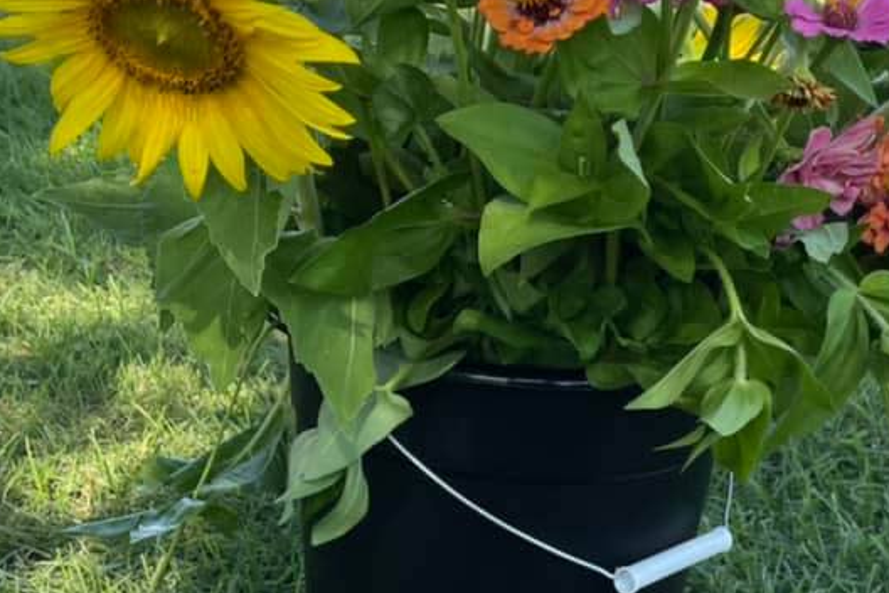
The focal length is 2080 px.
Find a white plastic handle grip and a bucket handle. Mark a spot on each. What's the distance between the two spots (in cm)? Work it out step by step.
White plastic handle grip: pixel (670, 561), depth ~ 123.0 cm
Bucket handle: pixel (628, 570), depth ~ 121.1 cm
Gap across the image ~ 2.5 cm
Depth gap = 123.0 - 121.1 = 1.9 cm
Total distance = sqrt(gap across the image**2 + depth gap**2) = sqrt(2.5**2 + 1.9**2) = 3.1 cm
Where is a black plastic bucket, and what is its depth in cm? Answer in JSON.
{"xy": [487, 583], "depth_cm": 122.2}
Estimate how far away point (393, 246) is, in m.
1.114
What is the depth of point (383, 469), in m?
1.198
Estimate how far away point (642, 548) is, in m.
1.239
